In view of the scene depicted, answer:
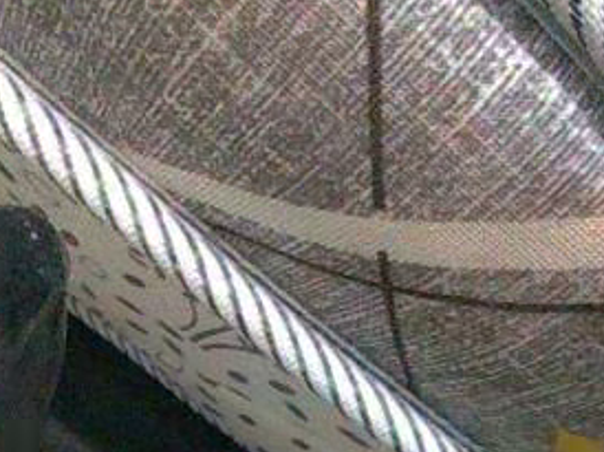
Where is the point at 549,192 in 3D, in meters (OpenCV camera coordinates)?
(0.030, -0.004, 0.106)

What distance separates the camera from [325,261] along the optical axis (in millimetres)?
131

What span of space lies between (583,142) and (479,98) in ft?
0.042

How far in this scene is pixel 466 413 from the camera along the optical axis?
0.475ft

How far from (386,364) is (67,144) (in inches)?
2.41

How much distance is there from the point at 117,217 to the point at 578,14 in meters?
0.077

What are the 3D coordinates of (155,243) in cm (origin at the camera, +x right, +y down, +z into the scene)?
(-2.3, 0.3, 14.2)

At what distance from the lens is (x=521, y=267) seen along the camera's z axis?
0.374ft

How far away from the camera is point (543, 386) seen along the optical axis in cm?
13.1

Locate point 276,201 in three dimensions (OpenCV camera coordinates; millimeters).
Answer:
(-3, -3, 125)

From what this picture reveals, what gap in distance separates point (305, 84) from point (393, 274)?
0.032m

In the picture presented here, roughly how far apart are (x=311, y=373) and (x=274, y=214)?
0.112 ft

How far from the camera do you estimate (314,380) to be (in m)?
0.150

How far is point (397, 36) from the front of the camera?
10.1cm

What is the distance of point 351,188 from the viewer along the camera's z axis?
11.6 cm

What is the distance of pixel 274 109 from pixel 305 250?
0.086 feet

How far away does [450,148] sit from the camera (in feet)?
0.350

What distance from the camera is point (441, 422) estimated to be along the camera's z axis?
0.494 ft
